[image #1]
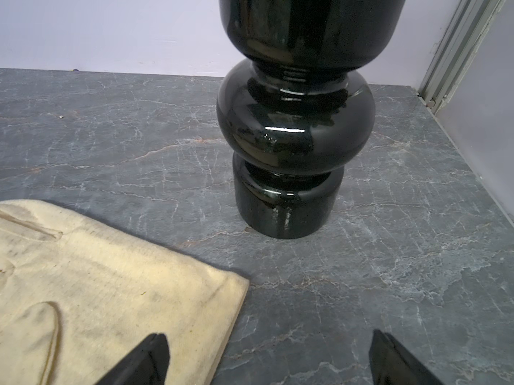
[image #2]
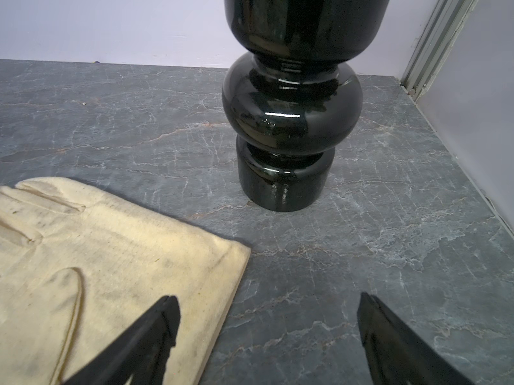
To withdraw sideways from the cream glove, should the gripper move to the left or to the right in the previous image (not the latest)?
right
